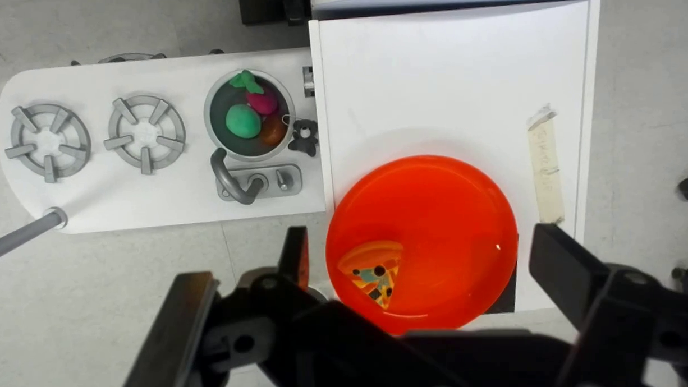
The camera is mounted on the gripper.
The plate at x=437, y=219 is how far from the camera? 40 cm
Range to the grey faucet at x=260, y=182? 75 cm
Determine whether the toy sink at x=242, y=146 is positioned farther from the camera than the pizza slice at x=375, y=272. Yes
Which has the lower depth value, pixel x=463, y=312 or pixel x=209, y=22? Pixel x=463, y=312
